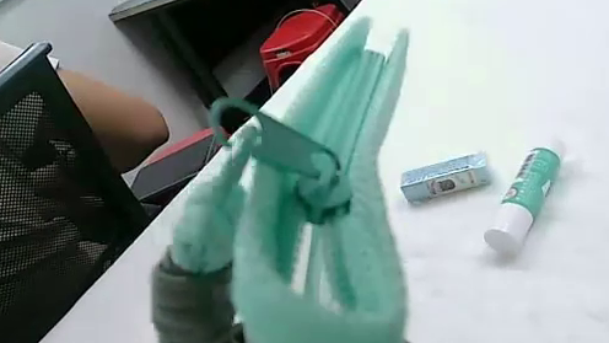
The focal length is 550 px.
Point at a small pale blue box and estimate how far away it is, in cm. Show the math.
Pixel: (445, 177)
Edge pixels: (401, 190), (487, 167)
Apparent size = sqrt((487 - 401)^2 + (190 - 167)^2) = 89 px
Real size ≈ 5.6 cm
Depth = focal length * real size / apparent size = 550 * 5.6 / 89 = 34.6 cm
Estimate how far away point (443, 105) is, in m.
0.431
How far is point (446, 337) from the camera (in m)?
0.267
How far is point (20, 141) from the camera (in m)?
0.625
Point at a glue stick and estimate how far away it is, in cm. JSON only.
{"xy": [526, 198], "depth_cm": 29.9}
